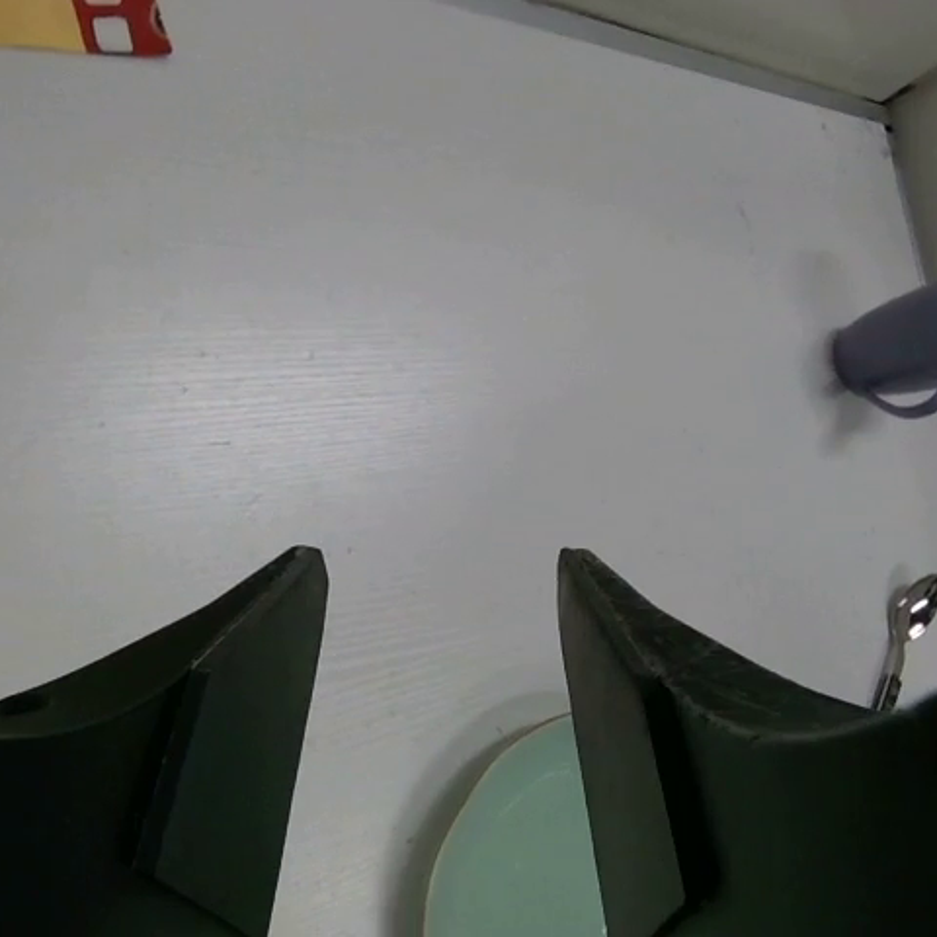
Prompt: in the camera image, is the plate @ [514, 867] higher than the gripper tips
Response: no

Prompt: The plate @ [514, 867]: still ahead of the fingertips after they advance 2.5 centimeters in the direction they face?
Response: no

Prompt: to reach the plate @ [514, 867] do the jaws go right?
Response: yes

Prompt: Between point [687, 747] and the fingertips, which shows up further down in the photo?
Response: point [687, 747]

